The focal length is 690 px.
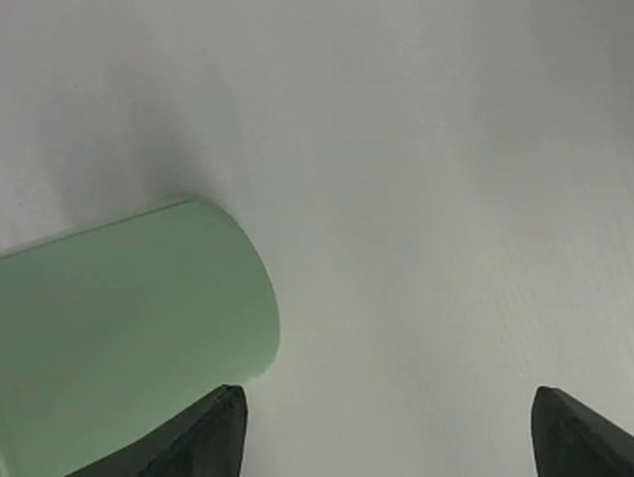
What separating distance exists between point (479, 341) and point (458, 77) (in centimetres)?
9.7

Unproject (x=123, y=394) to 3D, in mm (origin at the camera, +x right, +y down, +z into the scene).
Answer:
(-77, 63, 279)

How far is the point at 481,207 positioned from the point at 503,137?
26 millimetres

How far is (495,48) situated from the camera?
0.708 ft

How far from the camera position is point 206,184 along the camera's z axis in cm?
34.6

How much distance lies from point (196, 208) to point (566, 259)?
0.636ft

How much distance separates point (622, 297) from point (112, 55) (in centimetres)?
27.7

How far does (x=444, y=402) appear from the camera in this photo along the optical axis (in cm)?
27.8

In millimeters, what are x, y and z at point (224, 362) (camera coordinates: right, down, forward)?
(-42, 57, 313)

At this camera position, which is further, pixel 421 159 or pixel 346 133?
pixel 346 133

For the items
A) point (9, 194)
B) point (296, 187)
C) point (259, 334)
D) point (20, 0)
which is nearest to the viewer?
point (296, 187)

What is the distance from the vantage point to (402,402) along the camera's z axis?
0.971ft

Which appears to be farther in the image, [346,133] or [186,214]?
[186,214]

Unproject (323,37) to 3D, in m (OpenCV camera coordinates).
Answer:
(0.003, -0.074, 0.265)

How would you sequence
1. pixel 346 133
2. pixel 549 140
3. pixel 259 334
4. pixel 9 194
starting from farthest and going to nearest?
pixel 9 194, pixel 259 334, pixel 346 133, pixel 549 140

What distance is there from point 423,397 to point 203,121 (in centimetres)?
16.2

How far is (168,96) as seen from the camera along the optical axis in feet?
1.133

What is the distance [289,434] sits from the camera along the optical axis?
367 mm

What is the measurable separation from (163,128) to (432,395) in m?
0.188

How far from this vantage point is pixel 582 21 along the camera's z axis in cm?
19.4

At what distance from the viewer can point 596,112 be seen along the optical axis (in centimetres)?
19.8

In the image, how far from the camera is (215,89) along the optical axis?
0.318 m

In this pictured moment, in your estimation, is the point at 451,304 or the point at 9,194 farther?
the point at 9,194
